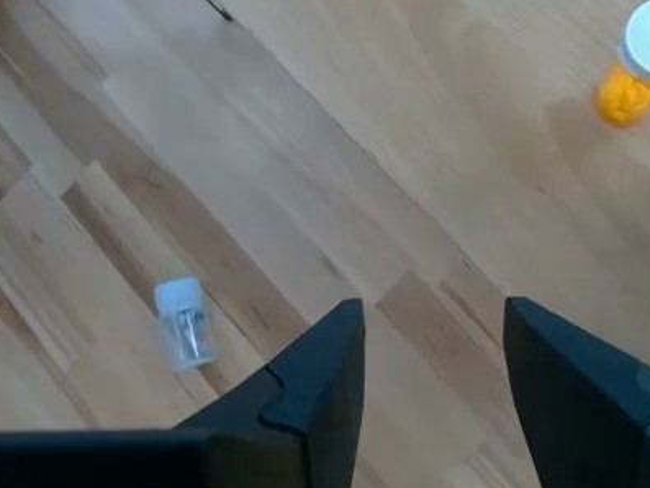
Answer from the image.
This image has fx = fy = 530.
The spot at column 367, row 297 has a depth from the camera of 385 mm.
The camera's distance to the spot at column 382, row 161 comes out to 239 mm.
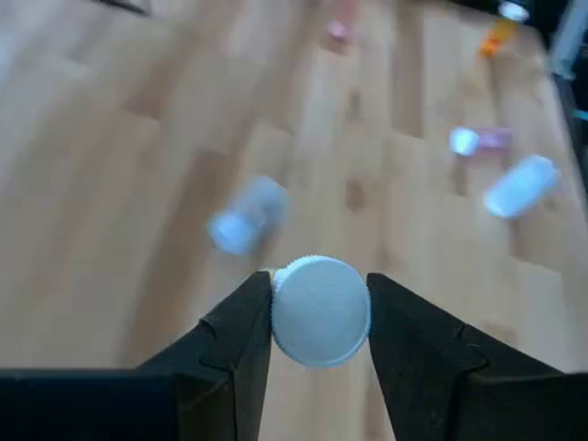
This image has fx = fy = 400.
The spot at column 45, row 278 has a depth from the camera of 277 mm.
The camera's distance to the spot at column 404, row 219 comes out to 368 mm.
